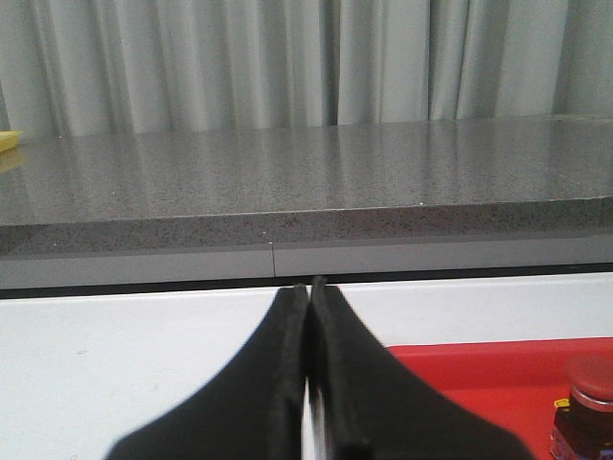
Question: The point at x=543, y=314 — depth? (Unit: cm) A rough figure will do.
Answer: 49

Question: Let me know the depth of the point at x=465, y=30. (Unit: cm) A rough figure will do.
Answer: 106

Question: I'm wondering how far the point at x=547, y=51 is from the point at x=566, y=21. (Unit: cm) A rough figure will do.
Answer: 7

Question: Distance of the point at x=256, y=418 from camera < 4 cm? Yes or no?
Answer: No.

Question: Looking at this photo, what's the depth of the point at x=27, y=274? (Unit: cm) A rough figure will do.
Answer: 58

